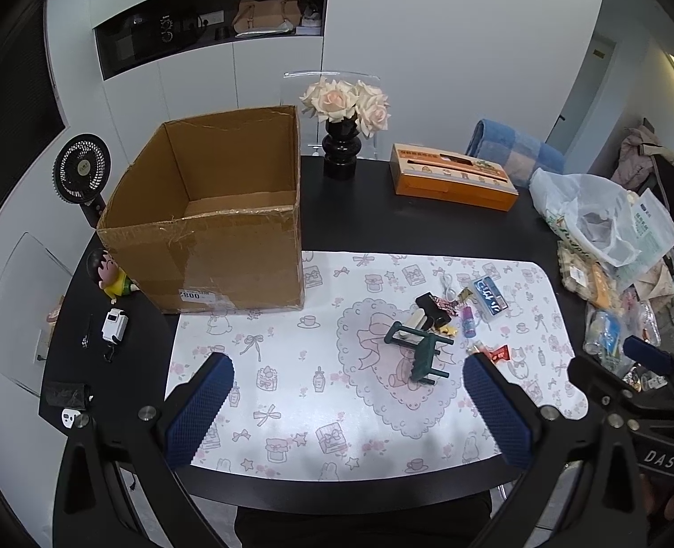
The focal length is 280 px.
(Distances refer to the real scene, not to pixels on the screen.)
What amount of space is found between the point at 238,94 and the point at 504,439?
4.885ft

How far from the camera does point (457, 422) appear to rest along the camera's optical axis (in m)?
0.35

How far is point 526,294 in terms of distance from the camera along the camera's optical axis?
49.0cm

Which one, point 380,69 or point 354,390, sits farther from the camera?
point 380,69

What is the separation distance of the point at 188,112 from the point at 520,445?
1631 mm

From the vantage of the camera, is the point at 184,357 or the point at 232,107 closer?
the point at 184,357

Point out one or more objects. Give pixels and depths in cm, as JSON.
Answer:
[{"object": "open box", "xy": [208, 229], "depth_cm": 26.4}]

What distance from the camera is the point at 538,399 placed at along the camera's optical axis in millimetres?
363

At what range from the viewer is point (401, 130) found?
1307 mm

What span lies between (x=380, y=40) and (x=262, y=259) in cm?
120.9

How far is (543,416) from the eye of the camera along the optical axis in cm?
6.3

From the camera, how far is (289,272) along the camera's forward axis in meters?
0.35

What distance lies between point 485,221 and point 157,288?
0.70 meters

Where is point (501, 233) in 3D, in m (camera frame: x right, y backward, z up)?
(0.405, -0.584, 0.101)

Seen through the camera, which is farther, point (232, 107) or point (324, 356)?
point (232, 107)

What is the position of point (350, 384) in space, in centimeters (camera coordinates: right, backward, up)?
(1.9, -38.3, -16.4)

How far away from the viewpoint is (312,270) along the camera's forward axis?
19.29 inches

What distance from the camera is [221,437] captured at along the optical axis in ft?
1.06
